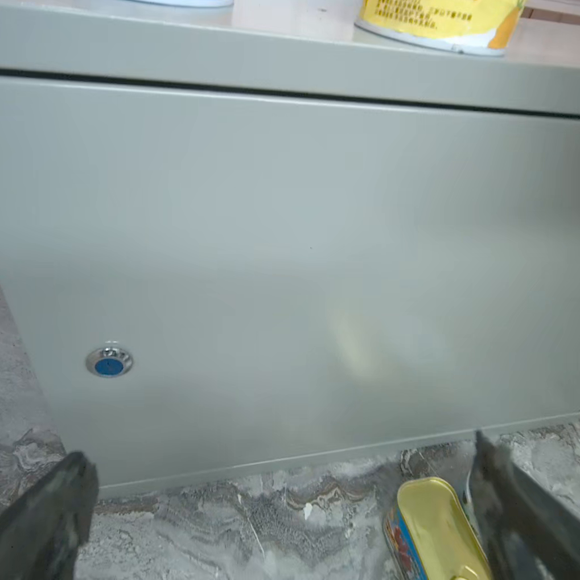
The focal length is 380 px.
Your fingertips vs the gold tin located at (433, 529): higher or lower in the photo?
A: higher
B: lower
A
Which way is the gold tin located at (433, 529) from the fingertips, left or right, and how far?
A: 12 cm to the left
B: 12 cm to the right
B
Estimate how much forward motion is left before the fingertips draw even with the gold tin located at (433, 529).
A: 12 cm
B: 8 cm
A
